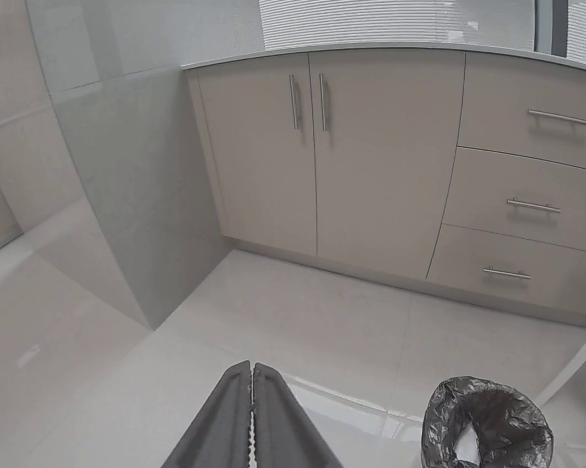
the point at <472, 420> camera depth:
490 mm.
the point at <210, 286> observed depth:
1077 mm.
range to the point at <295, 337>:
882 mm.
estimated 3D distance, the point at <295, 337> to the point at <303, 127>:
639 mm.
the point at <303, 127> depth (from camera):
771 mm.
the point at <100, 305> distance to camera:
977 mm.
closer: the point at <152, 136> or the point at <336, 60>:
The point at <336, 60>.
